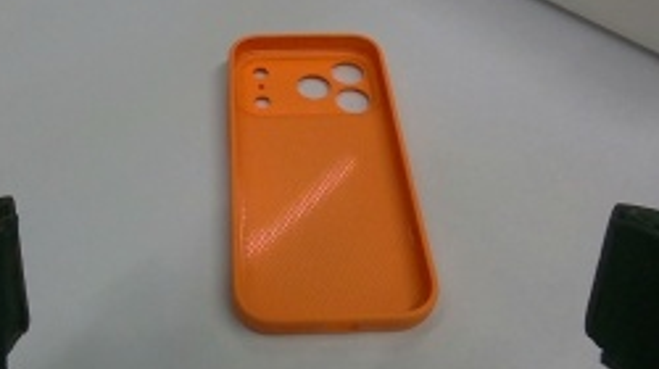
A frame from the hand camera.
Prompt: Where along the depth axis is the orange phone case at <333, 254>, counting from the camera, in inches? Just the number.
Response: 8.9

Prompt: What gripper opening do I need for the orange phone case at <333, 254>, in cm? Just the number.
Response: 7.5

